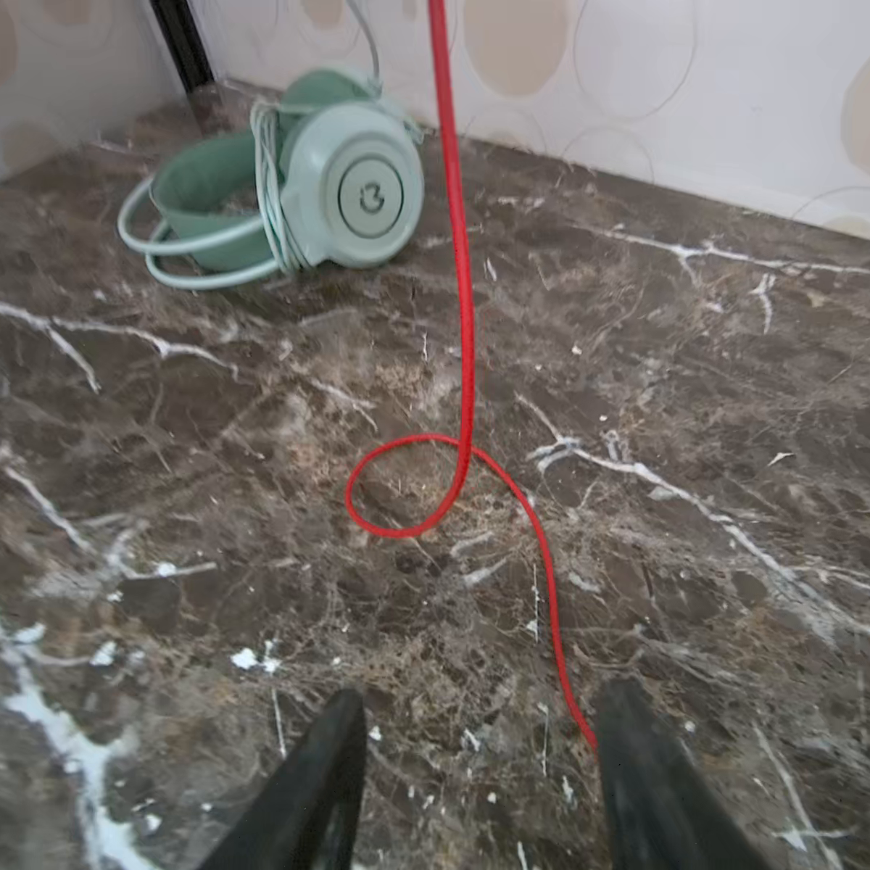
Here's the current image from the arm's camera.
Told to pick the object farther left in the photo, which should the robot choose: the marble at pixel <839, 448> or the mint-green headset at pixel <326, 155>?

the mint-green headset

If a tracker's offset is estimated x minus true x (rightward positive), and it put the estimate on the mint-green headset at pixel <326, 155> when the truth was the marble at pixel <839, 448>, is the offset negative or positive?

negative

